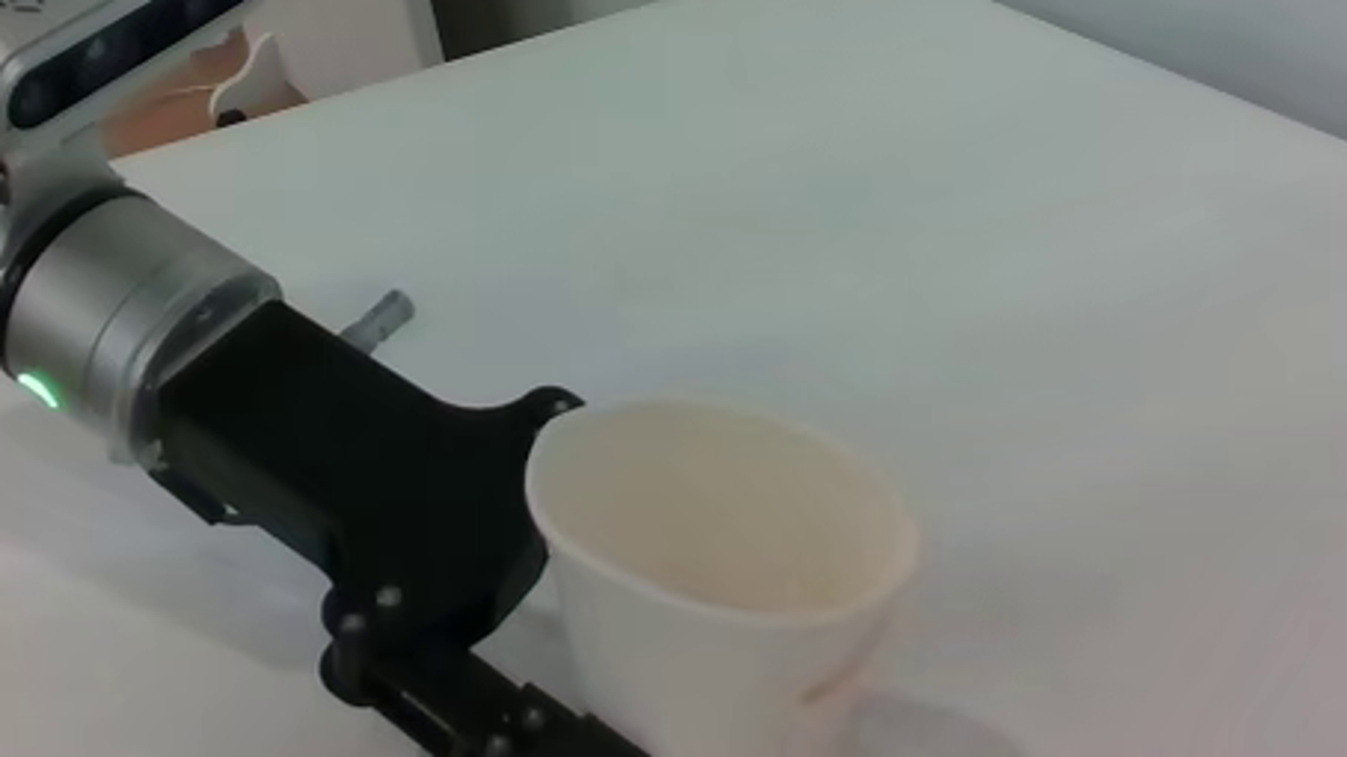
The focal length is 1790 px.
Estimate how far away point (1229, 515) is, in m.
0.484
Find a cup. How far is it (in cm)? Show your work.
Position in the image: (731, 550)
Opposite edges: (565, 620), (885, 620)
Apparent span = 885 − 565 = 320 px
True span ≈ 6.4 cm
Depth = focal length × true span ÷ apparent span = 1790 × 6.4 ÷ 320 = 35.8 cm
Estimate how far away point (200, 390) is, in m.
0.403
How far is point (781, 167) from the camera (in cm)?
72.3
